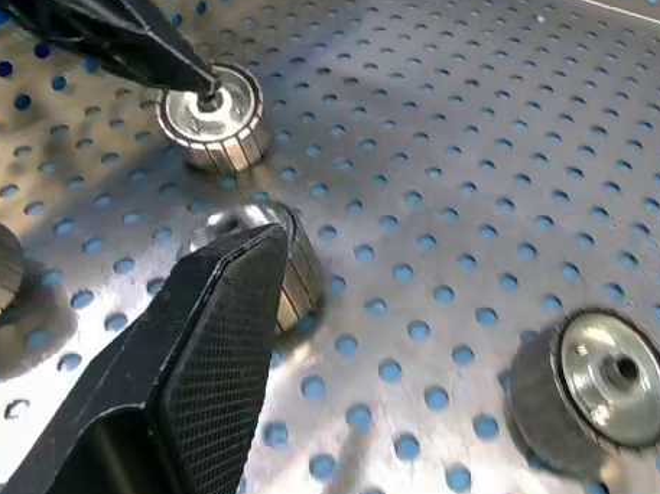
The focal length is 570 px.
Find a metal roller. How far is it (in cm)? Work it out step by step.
Pixel: (592, 397)
Opposite edges: (558, 324), (617, 451)
Size in the image = √((617 - 558)² + (451 - 324)²) = 140 px
Physical size ≈ 3.1 cm
Distance = focal length · physical size / size in the image = 570 · 3.1 / 140 = 12.6 cm
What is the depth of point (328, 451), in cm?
14.4
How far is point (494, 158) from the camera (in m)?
0.221
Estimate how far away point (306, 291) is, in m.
0.166
